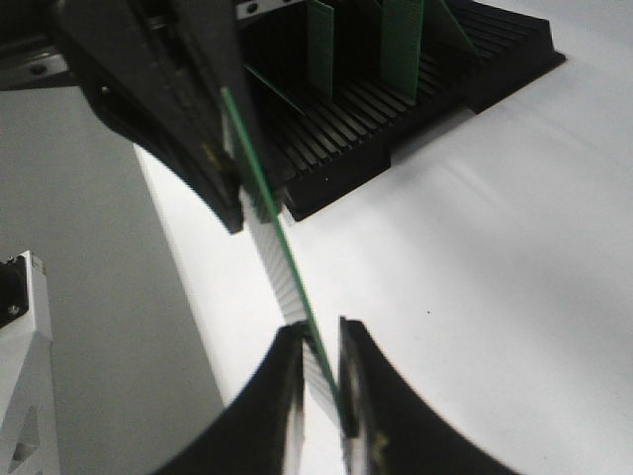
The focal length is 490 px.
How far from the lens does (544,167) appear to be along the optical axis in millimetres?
354

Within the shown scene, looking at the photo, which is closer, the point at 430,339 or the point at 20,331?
the point at 430,339

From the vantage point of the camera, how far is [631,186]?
0.321 m

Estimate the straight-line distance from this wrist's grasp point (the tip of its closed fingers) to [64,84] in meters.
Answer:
0.130

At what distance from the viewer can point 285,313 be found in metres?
0.152

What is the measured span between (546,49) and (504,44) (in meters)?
0.039

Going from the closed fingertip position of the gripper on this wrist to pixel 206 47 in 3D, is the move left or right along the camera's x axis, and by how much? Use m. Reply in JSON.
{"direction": "left", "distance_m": 0.033}

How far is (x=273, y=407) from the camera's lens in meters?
0.078

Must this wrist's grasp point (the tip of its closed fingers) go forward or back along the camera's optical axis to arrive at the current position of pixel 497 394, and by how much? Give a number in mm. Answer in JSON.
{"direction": "forward", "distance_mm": 150}

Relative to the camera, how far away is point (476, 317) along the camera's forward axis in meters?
0.298

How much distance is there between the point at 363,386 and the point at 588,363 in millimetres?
230

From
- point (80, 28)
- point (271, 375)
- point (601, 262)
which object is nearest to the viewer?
point (271, 375)

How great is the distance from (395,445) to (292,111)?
0.408 metres

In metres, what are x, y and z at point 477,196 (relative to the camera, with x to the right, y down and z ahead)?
(0.120, -0.022, 0.357)

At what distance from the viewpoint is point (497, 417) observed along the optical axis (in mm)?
259

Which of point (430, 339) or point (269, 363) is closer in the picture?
point (269, 363)

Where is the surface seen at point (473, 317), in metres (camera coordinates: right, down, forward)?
(0.098, 0.055, 0.299)

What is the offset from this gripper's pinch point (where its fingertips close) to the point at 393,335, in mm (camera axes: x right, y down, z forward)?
(47, 37, 191)

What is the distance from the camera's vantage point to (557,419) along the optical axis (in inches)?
9.84

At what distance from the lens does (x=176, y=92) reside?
13.2 cm

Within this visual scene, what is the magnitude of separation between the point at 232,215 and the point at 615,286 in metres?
0.249

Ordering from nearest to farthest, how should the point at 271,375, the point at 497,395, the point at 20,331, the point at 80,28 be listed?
the point at 271,375 < the point at 80,28 < the point at 497,395 < the point at 20,331

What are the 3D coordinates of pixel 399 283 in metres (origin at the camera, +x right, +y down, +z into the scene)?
(0.058, 0.039, 0.331)

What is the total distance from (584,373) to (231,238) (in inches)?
10.54

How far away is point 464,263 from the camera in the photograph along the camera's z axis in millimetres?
324

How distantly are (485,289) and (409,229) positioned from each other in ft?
0.239

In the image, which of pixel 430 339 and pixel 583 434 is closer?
pixel 583 434
